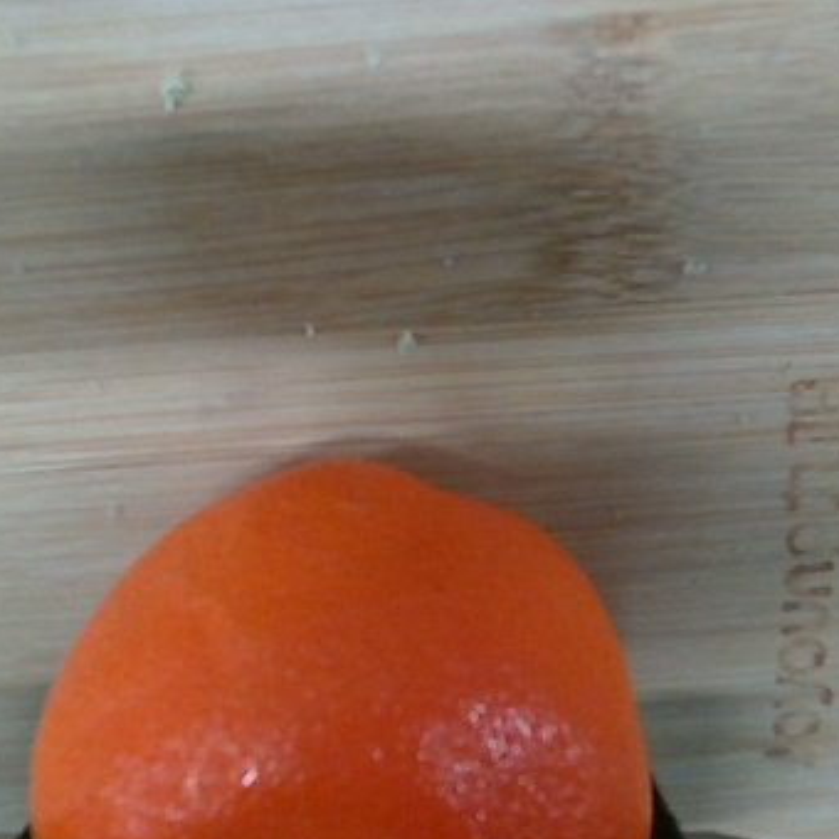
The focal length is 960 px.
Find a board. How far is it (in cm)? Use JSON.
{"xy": [553, 156], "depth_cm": 12.3}
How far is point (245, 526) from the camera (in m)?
0.113
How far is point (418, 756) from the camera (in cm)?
9.9
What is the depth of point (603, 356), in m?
0.132
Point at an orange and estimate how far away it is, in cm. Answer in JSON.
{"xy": [339, 743], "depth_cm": 9.8}
